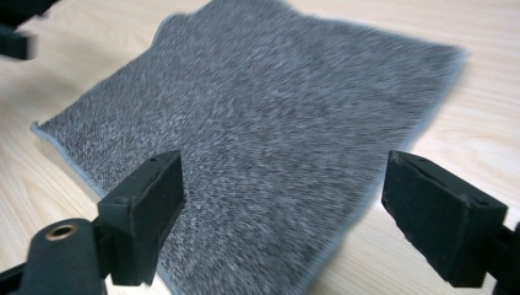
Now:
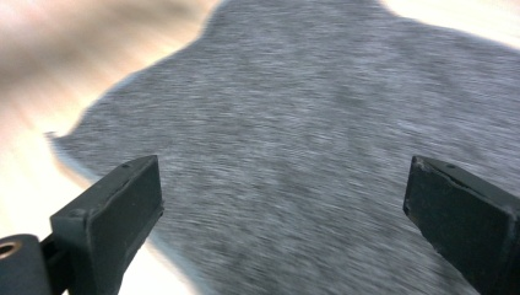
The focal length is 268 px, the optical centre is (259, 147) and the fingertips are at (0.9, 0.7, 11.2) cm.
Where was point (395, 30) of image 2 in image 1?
[292, 25]
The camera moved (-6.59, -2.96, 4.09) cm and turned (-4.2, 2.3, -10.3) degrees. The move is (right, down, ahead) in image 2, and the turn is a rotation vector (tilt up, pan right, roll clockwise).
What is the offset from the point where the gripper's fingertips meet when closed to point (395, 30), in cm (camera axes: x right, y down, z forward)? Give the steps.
Same point in image 1: (292, 25)
Lens distortion: small
Corrected for the turn = (292, 25) rotated by (4.2, -2.3, 10.3) degrees = (306, 9)
Parallax in x = 306 - 395 = -89 px
Pixels from centre = 306 - 259 = 47 px
Depth = (focal length × move right - pixels from centre × move ahead) / parallax = (268 × (-6.59) - 47 × 4.09) / (-89) = (-1766.12 - 192.23) / (-89) = -1958.35 / (-89) = 22.0 cm
Right of the camera ≈ 11.3 cm
Down from the camera ≈ -9.7 cm
From the fingertips = (right, down, depth) - fingertips = (11.3, -9.7, 22.0) - (0.9, 0.7, 11.2) = (10.4, -10.4, 10.8) cm
Between the fingers? no
